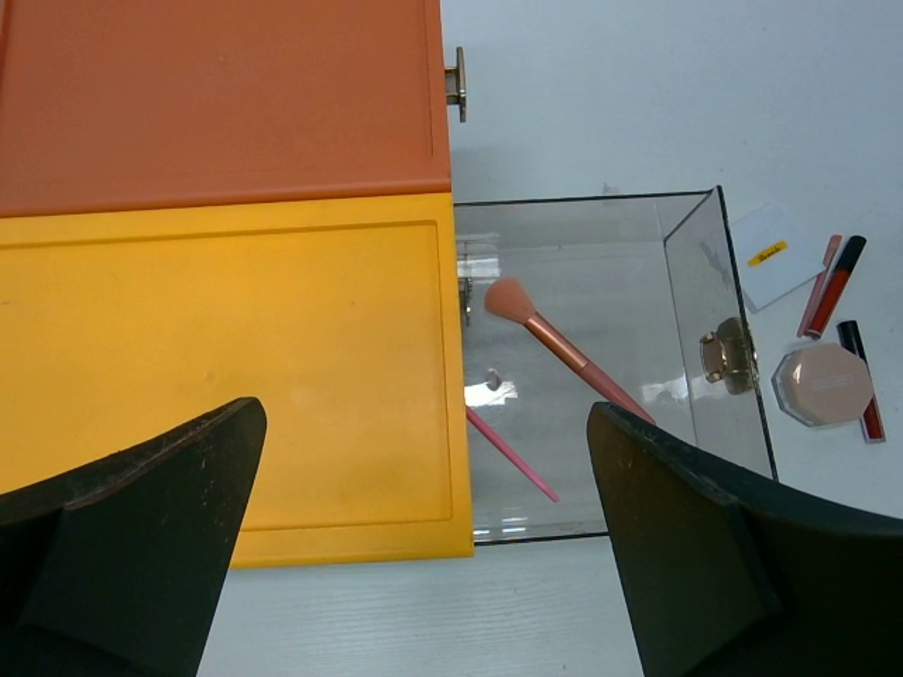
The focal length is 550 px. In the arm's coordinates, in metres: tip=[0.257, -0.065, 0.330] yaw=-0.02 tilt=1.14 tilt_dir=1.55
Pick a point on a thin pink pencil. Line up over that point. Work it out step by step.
Thin pink pencil: pixel (515, 459)
Where the gripper would land: (432, 440)
Offset right in the picture ≈ 0.063 m
Offset up in the picture ≈ 0.006 m (as if seen from straight overhead; perspective puts the point's pixel below the landing spot)
Picture right, in the arm's axes = (cos(yaw), sin(yaw)) = (cos(-0.02), sin(-0.02)) = (1.000, -0.020)
Picture up, in the arm's axes = (-sin(yaw), cos(yaw)) = (0.020, 1.000)
Move = offset right × picture right + offset up × picture up = 0.063 × (1.000, -0.020) + 0.006 × (0.020, 1.000) = (0.063, 0.005) m
New position = tip + move = (0.257, -0.065) + (0.063, 0.005) = (0.320, -0.060) m
Distance to move = √(0.063² + 0.005²) = 0.063 m
Already lined up (within 0.02 m)? 0.063 ≥ 0.02, so no
